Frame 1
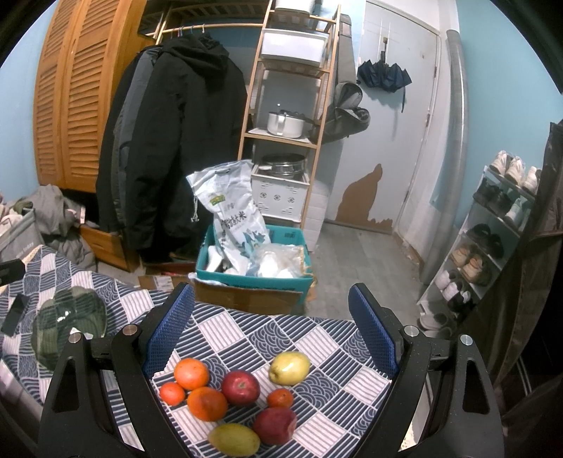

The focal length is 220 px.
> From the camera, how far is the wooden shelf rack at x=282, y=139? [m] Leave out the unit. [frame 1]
0.764
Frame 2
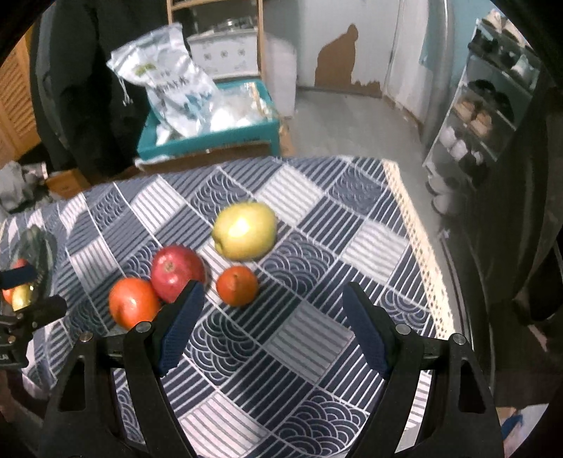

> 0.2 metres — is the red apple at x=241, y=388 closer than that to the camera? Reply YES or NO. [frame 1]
NO
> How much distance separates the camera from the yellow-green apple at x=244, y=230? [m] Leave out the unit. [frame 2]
0.234
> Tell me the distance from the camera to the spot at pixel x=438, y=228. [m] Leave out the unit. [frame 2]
0.722
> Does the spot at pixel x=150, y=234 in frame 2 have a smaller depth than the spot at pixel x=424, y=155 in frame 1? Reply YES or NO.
YES
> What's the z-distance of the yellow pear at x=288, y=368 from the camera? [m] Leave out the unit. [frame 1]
0.325
